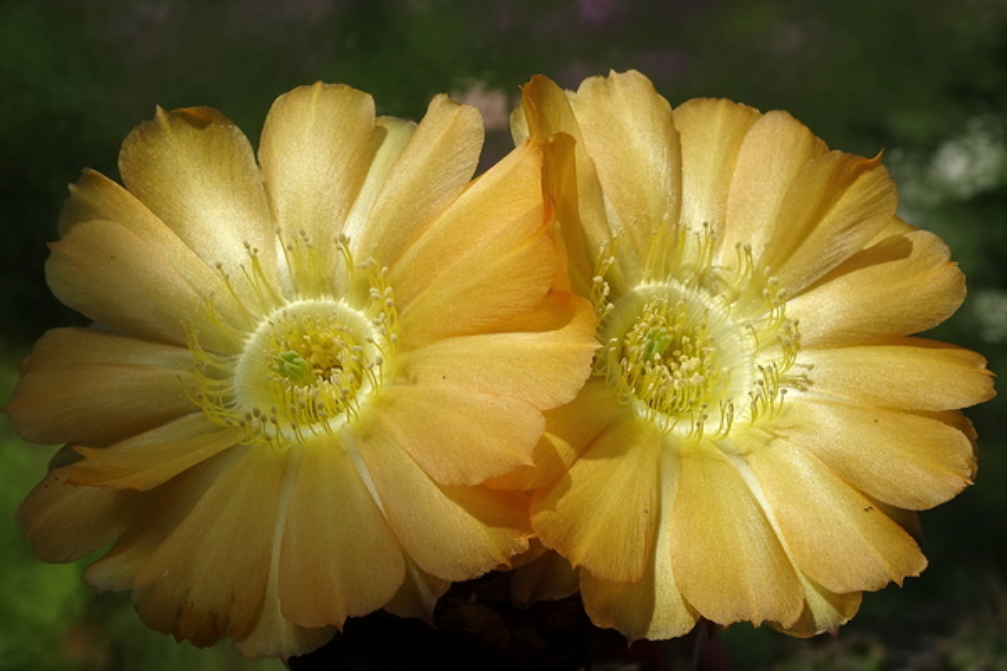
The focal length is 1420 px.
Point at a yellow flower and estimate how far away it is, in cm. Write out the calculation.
Location: (297, 366)
Edge pixels: (91, 582), (529, 145)
Span in pixels = √((529 - 91)² + (582 - 145)²) = 619 px
True span ≈ 7.0 cm
Depth = focal length × true span / span in pixels = 1420 × 7.0 / 619 = 16.1 cm
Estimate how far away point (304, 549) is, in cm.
14.9
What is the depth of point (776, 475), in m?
0.168
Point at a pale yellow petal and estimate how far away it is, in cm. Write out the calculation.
Location: (568, 176)
Edge pixels: (541, 76), (589, 289)
Span in pixels = √((589 - 541)² + (289 - 76)²) = 218 px
True span ≈ 2.5 cm
Depth = focal length × true span / span in pixels = 1420 × 2.5 / 218 = 16.3 cm
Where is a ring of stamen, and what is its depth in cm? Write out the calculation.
Location: (695, 339)
Edge pixels: (596, 265), (781, 403)
Span in pixels = √((781 - 596)² + (403 - 265)²) = 231 px
True span ≈ 2.9 cm
Depth = focal length × true span / span in pixels = 1420 × 2.9 / 231 = 17.8 cm
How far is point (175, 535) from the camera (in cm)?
15.4
